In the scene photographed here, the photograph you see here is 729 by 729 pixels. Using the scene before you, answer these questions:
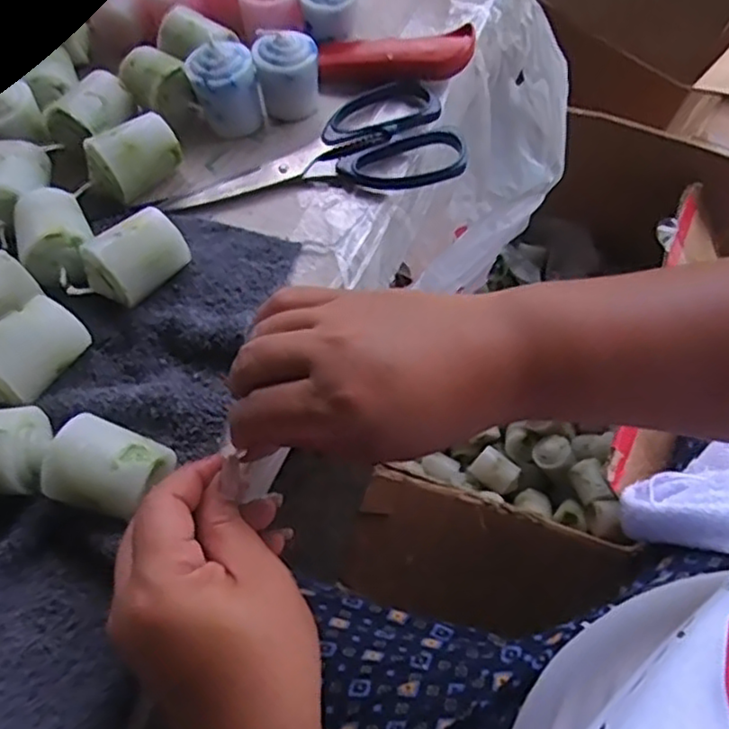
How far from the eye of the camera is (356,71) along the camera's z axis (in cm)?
42.2

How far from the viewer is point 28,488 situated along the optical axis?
0.281m

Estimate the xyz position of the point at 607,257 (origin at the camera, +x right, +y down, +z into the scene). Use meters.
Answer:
(0.284, -0.124, 0.781)

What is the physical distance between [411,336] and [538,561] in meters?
0.444

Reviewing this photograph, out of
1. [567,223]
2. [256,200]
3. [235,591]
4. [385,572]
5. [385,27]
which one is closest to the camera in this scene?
[235,591]

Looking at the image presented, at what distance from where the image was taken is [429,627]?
47.9 centimetres

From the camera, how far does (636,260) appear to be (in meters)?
0.770

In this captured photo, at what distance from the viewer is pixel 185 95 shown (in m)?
0.394

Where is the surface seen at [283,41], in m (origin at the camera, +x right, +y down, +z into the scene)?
(-0.046, -0.186, 0.386)

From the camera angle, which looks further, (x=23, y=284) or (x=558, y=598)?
(x=558, y=598)

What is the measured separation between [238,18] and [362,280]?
20.6cm

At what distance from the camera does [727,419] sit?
0.921 feet

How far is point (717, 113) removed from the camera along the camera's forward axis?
41.32 inches

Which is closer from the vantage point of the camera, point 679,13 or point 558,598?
point 558,598

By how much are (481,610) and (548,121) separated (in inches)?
17.65

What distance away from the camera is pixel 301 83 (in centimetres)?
39.4

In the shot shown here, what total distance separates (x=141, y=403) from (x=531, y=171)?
1.375ft

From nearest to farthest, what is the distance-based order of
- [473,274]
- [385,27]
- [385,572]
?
[385,27] → [473,274] → [385,572]

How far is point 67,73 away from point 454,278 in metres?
0.312

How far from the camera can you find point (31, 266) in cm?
33.2

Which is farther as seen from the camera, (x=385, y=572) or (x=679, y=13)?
(x=679, y=13)

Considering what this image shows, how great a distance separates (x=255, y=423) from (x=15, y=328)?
5.00 inches

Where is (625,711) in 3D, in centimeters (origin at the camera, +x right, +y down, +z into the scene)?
(8.9, 11.8, 22.7)
